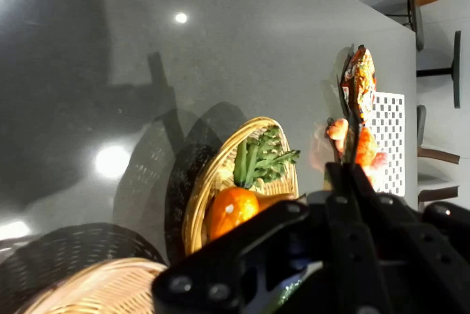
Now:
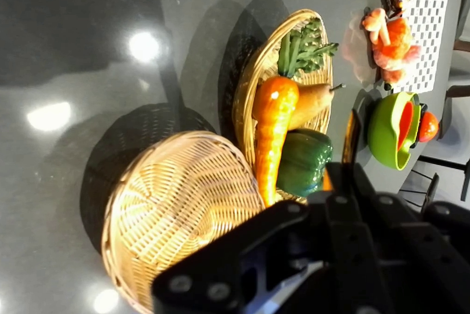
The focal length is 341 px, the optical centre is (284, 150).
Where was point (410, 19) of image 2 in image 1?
[373, 129]
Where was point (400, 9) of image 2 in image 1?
[362, 119]
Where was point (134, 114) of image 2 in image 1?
[47, 240]
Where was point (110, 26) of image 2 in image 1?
[27, 136]
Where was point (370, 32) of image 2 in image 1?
[336, 141]
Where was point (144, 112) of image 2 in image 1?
[62, 237]
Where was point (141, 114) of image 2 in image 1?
[56, 240]
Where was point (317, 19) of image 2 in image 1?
[276, 127]
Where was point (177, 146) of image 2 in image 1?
[97, 280]
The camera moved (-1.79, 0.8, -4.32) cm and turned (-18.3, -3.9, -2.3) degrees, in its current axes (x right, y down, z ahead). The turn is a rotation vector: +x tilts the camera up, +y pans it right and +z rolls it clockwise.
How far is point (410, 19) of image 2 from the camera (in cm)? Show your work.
Same point in image 1: (373, 129)
Lens distortion: small
Without the rotation = (373, 129) rotated by (18.3, 3.9, 2.3) degrees = (409, 16)
Parallax in y = 16 - 19 = -3 px, too small to triangulate
Depth: about 79.6 cm
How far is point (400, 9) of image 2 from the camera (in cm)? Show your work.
Same point in image 1: (362, 119)
Lens distortion: small
Without the rotation = (362, 119) rotated by (18.3, 3.9, 2.3) degrees = (399, 4)
Parallax in y = 4 - 9 = -5 px, too small to triangulate
Depth: about 73.4 cm
